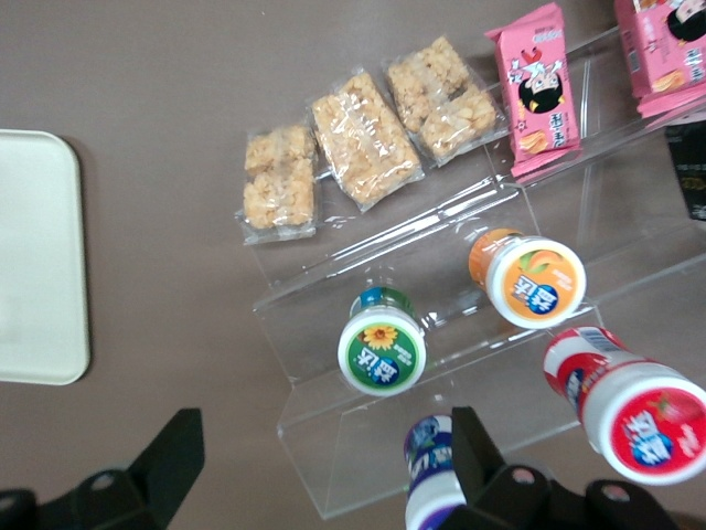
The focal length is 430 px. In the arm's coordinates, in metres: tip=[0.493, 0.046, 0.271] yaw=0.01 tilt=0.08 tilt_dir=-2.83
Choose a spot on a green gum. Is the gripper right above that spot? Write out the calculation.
Green gum: at (383, 349)
Where the gripper would land: (357, 325)
Offset right in the picture ≈ 0.016 m
Offset up in the picture ≈ -0.015 m
Picture right, in the arm's axes = (cos(yaw), sin(yaw)) = (cos(0.01), sin(0.01)) = (1.000, 0.010)
Picture up, in the arm's axes = (-sin(yaw), cos(yaw)) = (-0.010, 1.000)
Move = offset right × picture right + offset up × picture up = 0.016 × (1.000, 0.010) + (-0.015) × (-0.010, 1.000) = (0.016, -0.015) m
Goal = tip + move = (0.493, 0.046) + (0.016, -0.015) = (0.509, 0.031) m
Distance to move = √(0.016² + (-0.015)²) = 0.022 m
Lined up (within 0.02 m)? 0.022 ≥ 0.02, so no
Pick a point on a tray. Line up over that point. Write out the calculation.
Tray: at (39, 254)
Where the gripper would land: (357, 325)
Offset right in the picture ≈ -0.351 m
Offset up in the picture ≈ 0.028 m
Picture right, in the arm's axes = (cos(yaw), sin(yaw)) = (cos(0.01), sin(0.01)) = (1.000, 0.010)
Picture up, in the arm's axes = (-sin(yaw), cos(yaw)) = (-0.010, 1.000)
Move = offset right × picture right + offset up × picture up = -0.351 × (1.000, 0.010) + 0.028 × (-0.010, 1.000) = (-0.351, 0.024) m
Goal = tip + move = (0.493, 0.046) + (-0.351, 0.024) = (0.142, 0.070) m
Distance to move = √((-0.351)² + 0.024²) = 0.352 m
Lined up before the move (within 0.02 m)? 0.352 ≥ 0.02, so no
